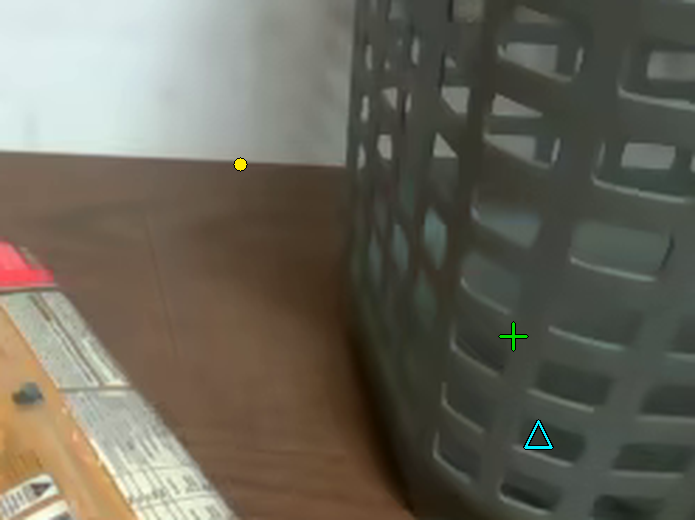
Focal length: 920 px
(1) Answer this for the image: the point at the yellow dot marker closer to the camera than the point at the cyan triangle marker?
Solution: no
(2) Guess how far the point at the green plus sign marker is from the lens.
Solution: about 0.281 m
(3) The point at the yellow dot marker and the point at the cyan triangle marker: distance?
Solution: about 0.361 m
